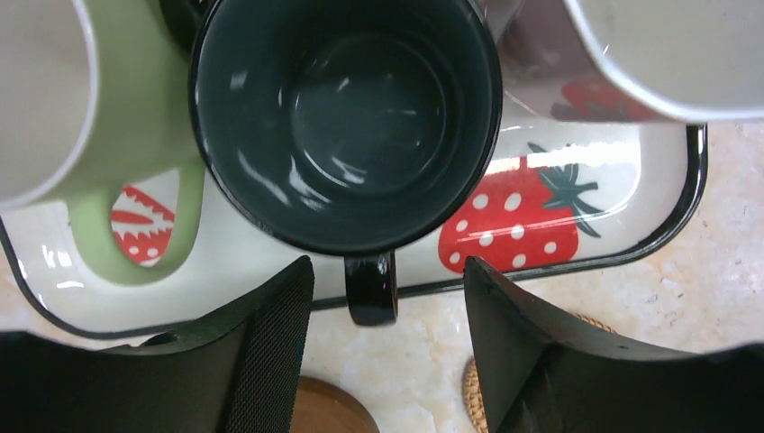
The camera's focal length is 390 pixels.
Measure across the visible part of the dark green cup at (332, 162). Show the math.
Actual span ≈ 8.2 cm
Opposite edges: (206, 162), (487, 162)
Span in pixels = 487 - 206 = 281 px
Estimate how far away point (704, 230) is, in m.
0.20
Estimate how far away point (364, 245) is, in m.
0.12
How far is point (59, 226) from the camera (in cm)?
21.4
